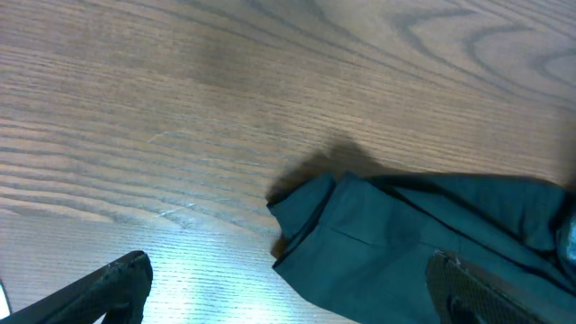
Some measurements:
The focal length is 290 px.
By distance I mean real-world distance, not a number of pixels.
The Euclidean distance from point (90, 211) to point (238, 292) measures 159 millimetres.
distance from point (474, 75) to point (92, 245) is roughly 452 millimetres
The camera is separated from point (238, 292) by 295 millimetres.
Point (90, 211) is at a depth of 264 millimetres.
Between point (456, 292) and point (474, 75), the one closer to the camera is point (456, 292).
Given point (92, 245) and point (386, 130), the farther one from the lens is point (386, 130).
The camera sees point (5, 234) at a depth of 250 millimetres.
